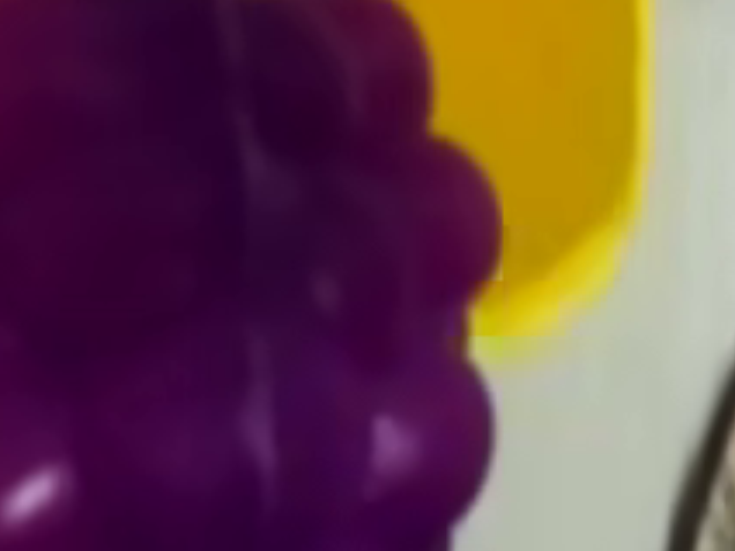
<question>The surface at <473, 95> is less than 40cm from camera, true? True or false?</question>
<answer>True</answer>
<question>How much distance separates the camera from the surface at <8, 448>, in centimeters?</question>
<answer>About 10cm</answer>
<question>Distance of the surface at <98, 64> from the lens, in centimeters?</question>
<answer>About 10cm</answer>
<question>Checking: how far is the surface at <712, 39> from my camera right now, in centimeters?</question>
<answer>About 42cm</answer>
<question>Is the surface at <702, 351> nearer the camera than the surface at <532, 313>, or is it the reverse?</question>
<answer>The surface at <532, 313></answer>
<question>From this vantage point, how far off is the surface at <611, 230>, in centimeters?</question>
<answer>About 28cm</answer>
